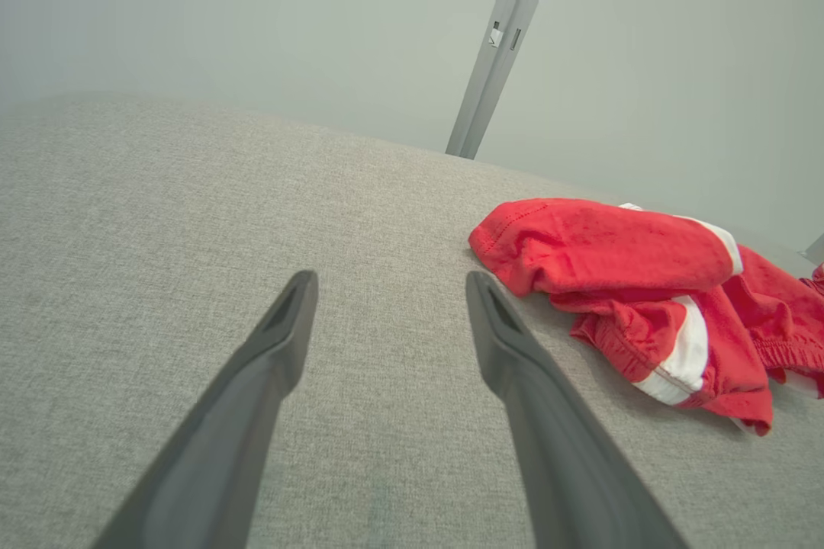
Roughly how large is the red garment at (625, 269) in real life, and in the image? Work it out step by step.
Real size ≈ 21.0 cm
Endpoints: (525, 200), (785, 380)
Size in pixels = √((785 - 525)² + (380 - 200)²) = 316 px
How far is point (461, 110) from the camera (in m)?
0.733
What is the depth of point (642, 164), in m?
0.806
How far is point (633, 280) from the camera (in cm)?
20.6
